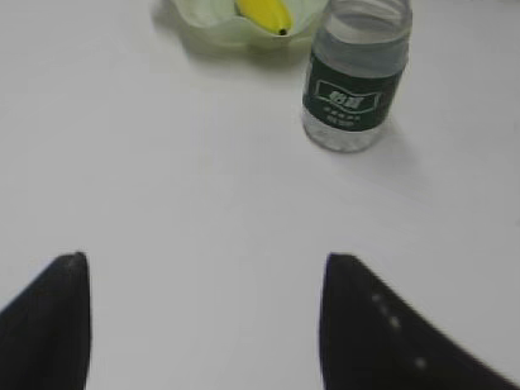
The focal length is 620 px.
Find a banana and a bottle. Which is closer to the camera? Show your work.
Banana: at (258, 1), depth ≈ 52.5 cm
Bottle: at (359, 52), depth ≈ 40.1 cm
Comparison: 40.1 < 52.5
Closer to the camera: bottle
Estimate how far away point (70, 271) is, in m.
0.107
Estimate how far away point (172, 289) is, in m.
0.393
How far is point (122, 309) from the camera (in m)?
0.383
